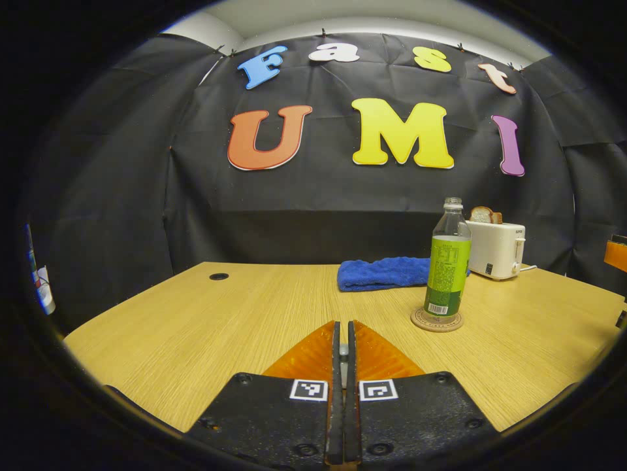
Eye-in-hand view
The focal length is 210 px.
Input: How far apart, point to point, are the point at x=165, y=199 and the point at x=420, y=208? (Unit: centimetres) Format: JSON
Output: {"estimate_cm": 88.3}
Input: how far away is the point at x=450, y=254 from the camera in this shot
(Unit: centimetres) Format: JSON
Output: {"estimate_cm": 22.5}
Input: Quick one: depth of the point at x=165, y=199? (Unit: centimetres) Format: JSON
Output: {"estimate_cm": 63.7}
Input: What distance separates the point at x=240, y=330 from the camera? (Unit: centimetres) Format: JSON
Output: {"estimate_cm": 25.7}
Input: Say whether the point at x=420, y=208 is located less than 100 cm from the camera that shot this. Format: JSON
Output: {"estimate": true}
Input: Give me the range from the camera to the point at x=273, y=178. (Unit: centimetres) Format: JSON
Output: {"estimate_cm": 61.5}
